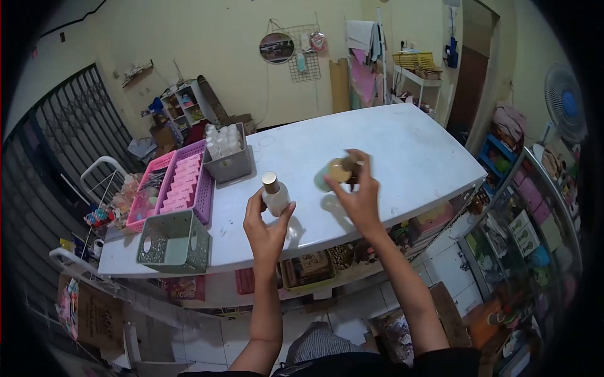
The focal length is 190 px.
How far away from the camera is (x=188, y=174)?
0.410 metres

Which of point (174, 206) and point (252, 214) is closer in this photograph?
point (252, 214)

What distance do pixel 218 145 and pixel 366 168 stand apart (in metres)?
0.310

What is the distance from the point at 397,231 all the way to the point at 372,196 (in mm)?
415

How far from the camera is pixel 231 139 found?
42.5cm

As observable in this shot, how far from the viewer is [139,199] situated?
1.244ft

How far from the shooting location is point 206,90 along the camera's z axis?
74.28 inches

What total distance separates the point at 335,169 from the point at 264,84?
206.5cm

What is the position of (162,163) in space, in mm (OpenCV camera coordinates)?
(-419, -63, 491)

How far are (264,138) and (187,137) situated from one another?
2.035 meters

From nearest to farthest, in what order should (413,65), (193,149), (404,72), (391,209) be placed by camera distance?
(391,209)
(193,149)
(413,65)
(404,72)

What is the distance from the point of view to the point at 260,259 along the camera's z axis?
26.0 cm

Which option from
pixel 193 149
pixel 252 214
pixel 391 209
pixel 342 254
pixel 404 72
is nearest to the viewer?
pixel 252 214

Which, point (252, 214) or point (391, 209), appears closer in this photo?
point (252, 214)

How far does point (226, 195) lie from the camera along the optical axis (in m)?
0.427

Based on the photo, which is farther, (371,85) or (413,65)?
(371,85)

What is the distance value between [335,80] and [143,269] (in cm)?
229.8

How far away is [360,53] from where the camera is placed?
1.265 m

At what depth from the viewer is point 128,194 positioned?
1.346ft

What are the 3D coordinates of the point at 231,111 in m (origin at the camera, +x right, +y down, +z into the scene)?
(-0.823, -0.913, 2.196)

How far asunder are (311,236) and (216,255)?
187mm

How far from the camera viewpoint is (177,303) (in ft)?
2.066

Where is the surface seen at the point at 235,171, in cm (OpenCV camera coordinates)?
(-14.2, -3.0, 42.8)
